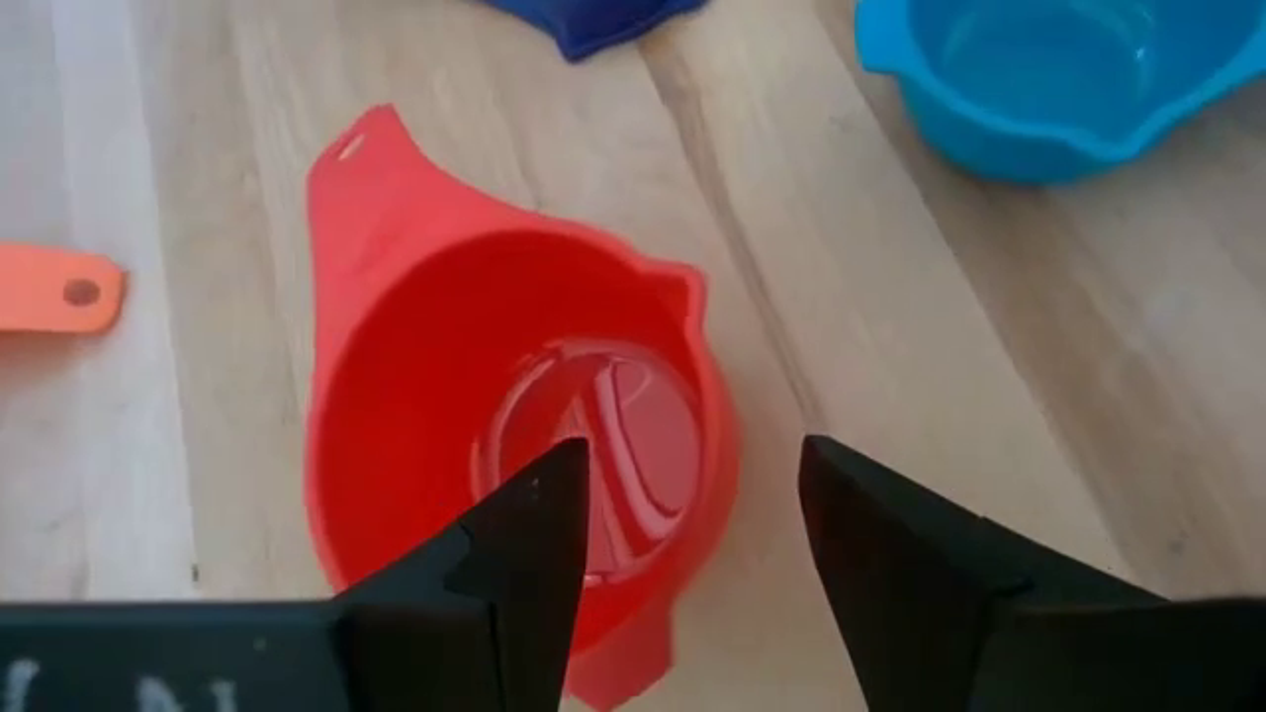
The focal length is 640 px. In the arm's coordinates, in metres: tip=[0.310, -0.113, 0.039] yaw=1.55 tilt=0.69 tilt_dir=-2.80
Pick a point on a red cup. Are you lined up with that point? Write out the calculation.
Red cup: at (511, 333)
Spot straight below the gripper: (736, 496)
Offset right in the picture ≈ -0.051 m
Offset up in the picture ≈ 0.039 m
Picture right, in the arm's axes = (cos(yaw), sin(yaw)) = (cos(1.55), sin(1.55)) = (0.021, 1.000)
Picture up, in the arm's axes = (-sin(yaw), cos(yaw)) = (-1.000, 0.021)
Move = offset right × picture right + offset up × picture up = -0.051 × (0.021, 1.000) + 0.039 × (-1.000, 0.021) = (-0.040, -0.050) m
New position = tip + move = (0.310, -0.113) + (-0.040, -0.050) = (0.270, -0.163) m
Length of the move = √((-0.040)² + (-0.050)²) = 0.064 m
Lined up (within 0.02 m)? 0.064 ≥ 0.02, so no
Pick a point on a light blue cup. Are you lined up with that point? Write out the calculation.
Light blue cup: at (1049, 82)
Spot straight below the gripper: (736, 496)
Offset right in the picture ≈ 0.076 m
Offset up in the picture ≈ 0.089 m
Picture right, in the arm's axes = (cos(yaw), sin(yaw)) = (cos(1.55), sin(1.55)) = (0.021, 1.000)
Picture up, in the arm's axes = (-sin(yaw), cos(yaw)) = (-1.000, 0.021)
Move = offset right × picture right + offset up × picture up = 0.076 × (0.021, 1.000) + 0.089 × (-1.000, 0.021) = (-0.087, 0.078) m
New position = tip + move = (0.310, -0.113) + (-0.087, 0.078) = (0.223, -0.035) m
Length of the move = √((-0.087)² + 0.078²) = 0.117 m
Lined up (within 0.02 m)? 0.117 ≥ 0.02, so no
